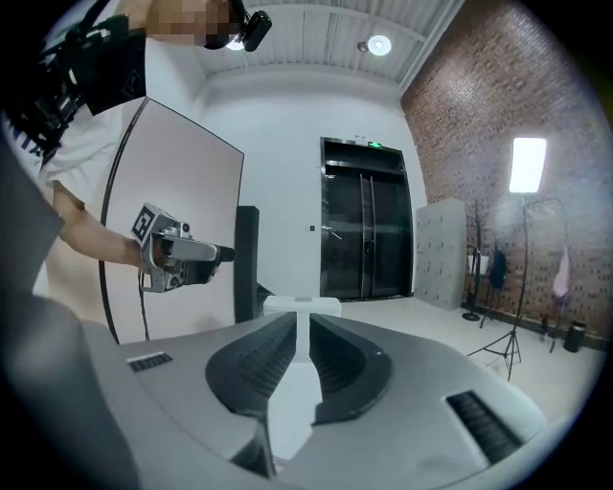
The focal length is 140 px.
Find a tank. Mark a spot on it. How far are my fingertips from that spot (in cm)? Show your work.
Where the fingertips would meet: at (292, 310), depth ≈ 10.7 cm
Tank: at (302, 307), depth ≈ 61.0 cm
Forward = object depth - fingertip depth = 61.0 - 10.7 = 50.3 cm
Right of the fingertips ≈ 1.0 cm
Down from the fingertips ≈ 23.6 cm
Total distance = √(forward² + right² + down²) = √(50.3² + 1.0² + 23.6²) = 55.6 cm
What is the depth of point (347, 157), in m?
2.714
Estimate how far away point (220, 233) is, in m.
1.004
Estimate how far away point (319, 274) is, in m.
2.522
